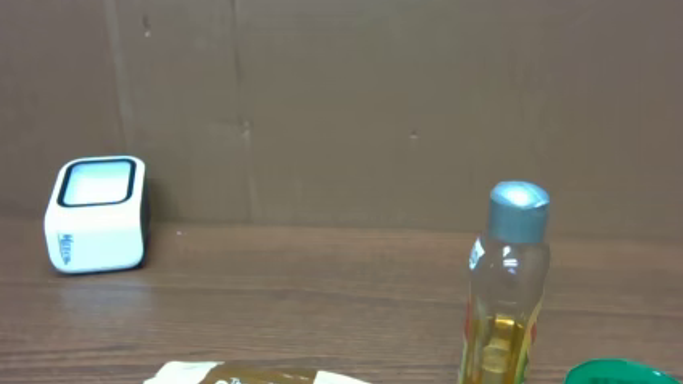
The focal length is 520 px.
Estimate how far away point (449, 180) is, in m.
0.60
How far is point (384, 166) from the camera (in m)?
0.60
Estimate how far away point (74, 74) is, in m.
0.59
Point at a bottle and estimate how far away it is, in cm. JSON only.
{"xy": [508, 264], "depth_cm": 27.8}
